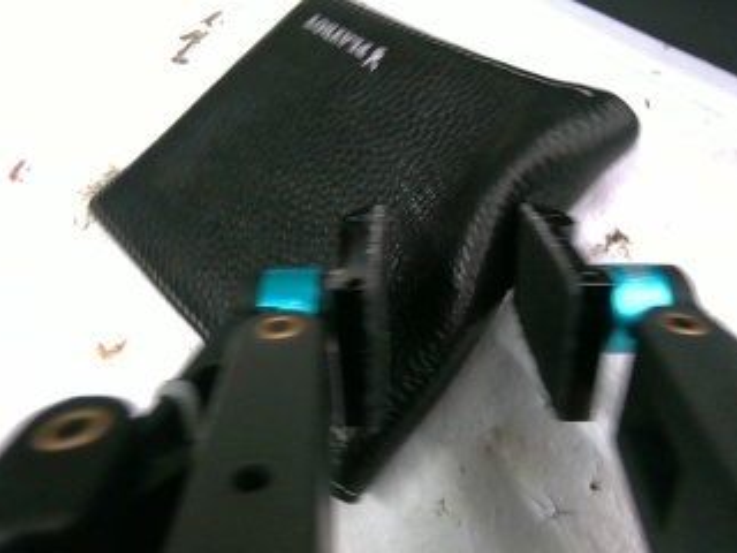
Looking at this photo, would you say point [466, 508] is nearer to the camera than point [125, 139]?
Yep.

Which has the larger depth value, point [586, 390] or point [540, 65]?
Point [540, 65].

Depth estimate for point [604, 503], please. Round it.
4 inches.

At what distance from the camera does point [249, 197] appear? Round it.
5 inches.

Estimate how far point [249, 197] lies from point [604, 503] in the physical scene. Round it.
4 inches.

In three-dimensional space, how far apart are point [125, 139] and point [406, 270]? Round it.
5 inches.

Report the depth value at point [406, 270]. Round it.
4 inches.

